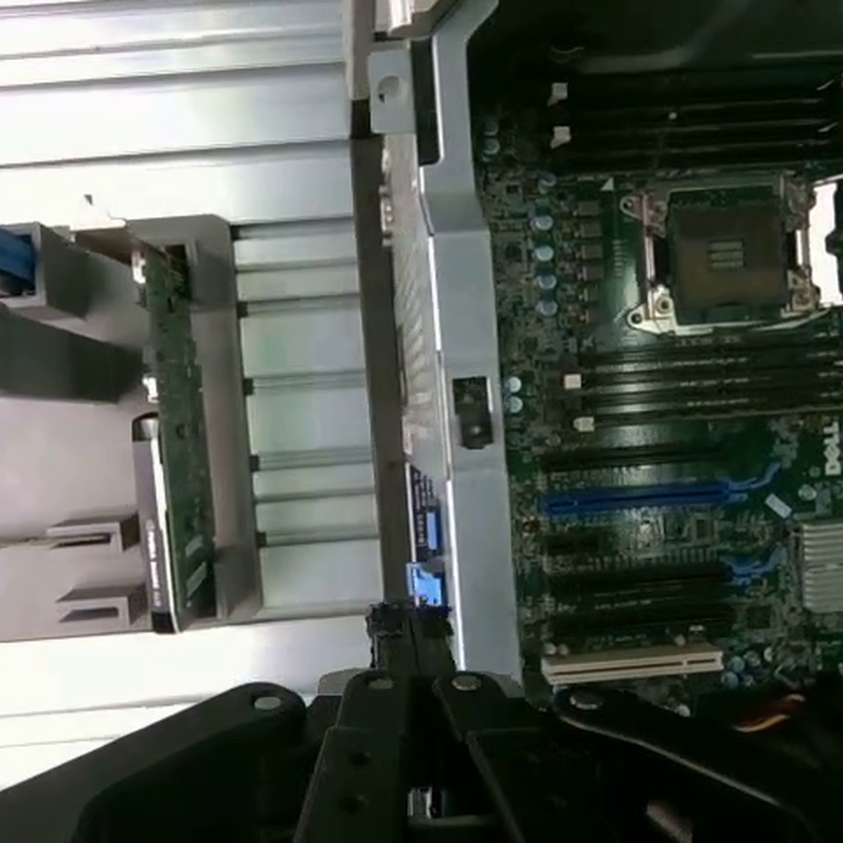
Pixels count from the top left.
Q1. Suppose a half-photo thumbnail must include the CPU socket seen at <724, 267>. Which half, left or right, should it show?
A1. right

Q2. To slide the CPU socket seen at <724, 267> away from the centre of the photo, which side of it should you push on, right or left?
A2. left

